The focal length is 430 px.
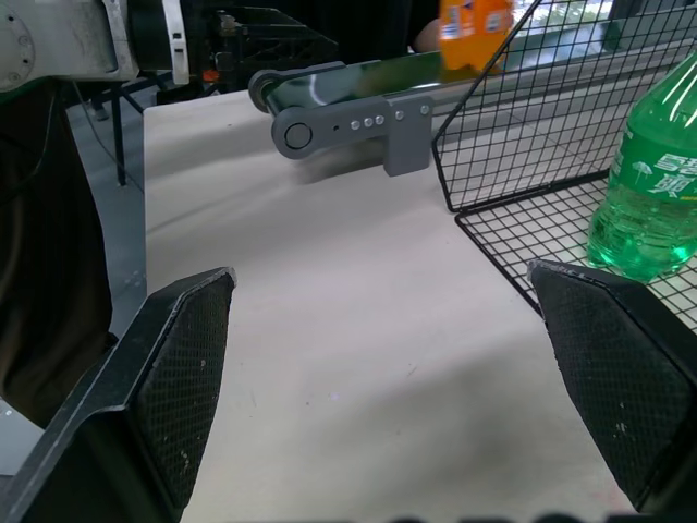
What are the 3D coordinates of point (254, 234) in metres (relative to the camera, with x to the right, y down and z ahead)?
(-0.068, -0.020, 0.330)

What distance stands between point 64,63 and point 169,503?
276 mm

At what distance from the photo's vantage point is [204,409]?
0.261 ft

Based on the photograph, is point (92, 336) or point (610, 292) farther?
point (92, 336)

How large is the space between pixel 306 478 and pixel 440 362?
0.090 meters

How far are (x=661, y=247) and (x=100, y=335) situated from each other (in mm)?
869

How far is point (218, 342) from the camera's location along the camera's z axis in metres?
0.090

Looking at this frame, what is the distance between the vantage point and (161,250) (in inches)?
12.70

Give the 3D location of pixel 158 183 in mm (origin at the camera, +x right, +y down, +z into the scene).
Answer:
(-173, -72, 400)

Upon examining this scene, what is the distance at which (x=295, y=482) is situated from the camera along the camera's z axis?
18.9 cm

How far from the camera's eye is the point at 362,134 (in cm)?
33.9

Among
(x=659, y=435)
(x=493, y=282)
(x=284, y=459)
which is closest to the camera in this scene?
(x=659, y=435)

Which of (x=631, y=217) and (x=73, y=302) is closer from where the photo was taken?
(x=631, y=217)

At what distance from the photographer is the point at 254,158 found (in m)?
0.419

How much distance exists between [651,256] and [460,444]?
16.6cm

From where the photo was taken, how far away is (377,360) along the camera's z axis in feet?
0.768

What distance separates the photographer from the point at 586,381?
8.1 centimetres

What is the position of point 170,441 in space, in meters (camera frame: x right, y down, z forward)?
(-0.026, 0.028, 0.065)

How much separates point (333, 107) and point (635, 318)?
288 mm

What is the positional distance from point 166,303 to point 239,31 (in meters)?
0.270

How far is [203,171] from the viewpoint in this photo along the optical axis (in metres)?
0.408

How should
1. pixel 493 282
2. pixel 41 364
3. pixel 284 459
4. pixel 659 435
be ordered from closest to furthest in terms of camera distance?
pixel 659 435 < pixel 284 459 < pixel 493 282 < pixel 41 364

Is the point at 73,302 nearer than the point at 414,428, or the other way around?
the point at 414,428
